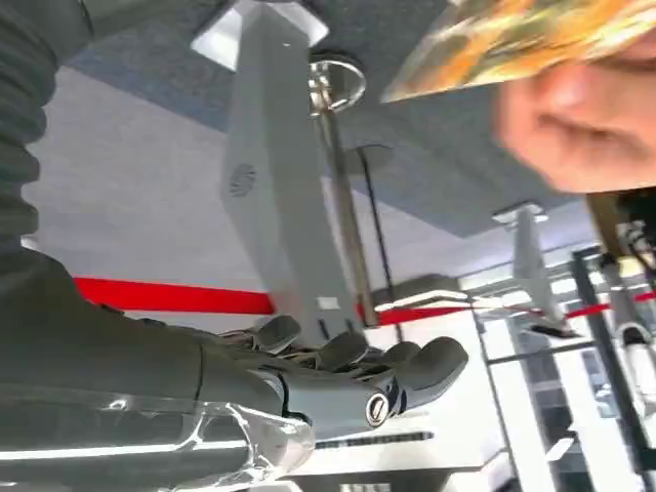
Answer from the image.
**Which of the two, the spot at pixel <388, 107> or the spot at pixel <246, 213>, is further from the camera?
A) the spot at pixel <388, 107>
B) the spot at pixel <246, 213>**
A

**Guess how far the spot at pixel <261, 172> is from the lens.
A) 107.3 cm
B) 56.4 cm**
A

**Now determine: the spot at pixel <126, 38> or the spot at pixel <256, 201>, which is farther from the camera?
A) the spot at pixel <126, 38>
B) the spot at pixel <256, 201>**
A

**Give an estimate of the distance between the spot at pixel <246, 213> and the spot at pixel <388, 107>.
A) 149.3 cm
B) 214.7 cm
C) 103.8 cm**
C

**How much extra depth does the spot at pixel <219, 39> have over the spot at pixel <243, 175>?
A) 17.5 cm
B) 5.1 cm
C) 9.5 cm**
A

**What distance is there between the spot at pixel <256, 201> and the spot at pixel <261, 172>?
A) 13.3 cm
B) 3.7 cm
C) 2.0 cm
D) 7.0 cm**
D

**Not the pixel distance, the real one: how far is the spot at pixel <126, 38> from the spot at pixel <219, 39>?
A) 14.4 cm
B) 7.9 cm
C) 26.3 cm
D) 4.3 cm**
C

